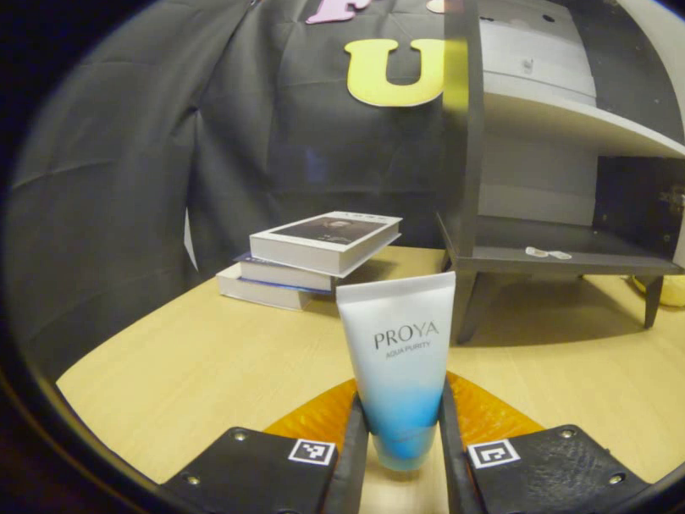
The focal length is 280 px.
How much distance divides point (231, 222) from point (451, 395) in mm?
863

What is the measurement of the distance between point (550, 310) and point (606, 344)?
0.13 meters

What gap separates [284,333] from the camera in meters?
0.37

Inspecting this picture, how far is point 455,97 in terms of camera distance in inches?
10.92

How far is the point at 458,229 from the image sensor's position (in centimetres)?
25.7

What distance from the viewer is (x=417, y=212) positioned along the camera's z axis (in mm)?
699

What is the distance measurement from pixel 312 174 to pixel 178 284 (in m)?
0.58

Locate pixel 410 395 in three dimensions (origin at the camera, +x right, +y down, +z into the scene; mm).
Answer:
(24, 64, 95)

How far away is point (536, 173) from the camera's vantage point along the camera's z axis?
0.41m

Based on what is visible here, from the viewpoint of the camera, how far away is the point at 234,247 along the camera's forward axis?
860 millimetres

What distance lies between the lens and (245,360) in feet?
1.01

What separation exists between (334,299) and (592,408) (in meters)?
0.43

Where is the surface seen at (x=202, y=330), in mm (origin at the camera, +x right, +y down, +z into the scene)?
(-222, 126, 365)

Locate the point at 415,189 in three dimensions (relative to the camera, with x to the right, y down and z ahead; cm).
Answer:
(18.9, -20.6, 67.9)

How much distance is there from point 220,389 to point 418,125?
74.8 cm

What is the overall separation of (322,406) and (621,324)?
0.48m

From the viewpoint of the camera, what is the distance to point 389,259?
2.080 feet

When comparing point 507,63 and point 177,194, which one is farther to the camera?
point 177,194

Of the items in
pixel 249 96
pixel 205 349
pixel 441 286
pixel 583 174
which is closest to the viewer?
pixel 441 286

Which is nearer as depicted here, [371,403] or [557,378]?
[371,403]

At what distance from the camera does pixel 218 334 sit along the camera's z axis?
359 millimetres

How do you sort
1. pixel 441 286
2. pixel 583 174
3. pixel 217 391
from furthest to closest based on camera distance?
pixel 583 174 → pixel 217 391 → pixel 441 286

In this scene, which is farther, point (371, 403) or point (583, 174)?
point (583, 174)
